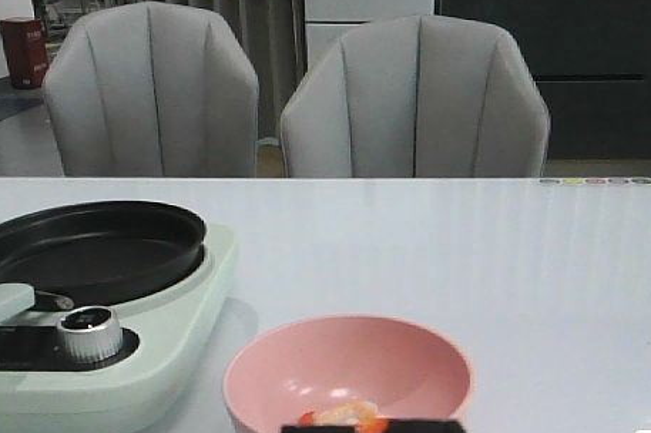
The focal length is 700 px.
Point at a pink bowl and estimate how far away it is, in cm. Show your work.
Location: (319, 363)
Opposite edges: (226, 405), (459, 351)
Apparent span = √((459 - 226)² + (405 - 351)²) = 239 px
True span ≈ 13.2 cm
Depth = focal length · true span / apparent span = 700 · 13.2 / 239 = 38.7 cm
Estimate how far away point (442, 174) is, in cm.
133.6
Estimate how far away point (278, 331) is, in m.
0.41
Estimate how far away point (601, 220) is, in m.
0.75
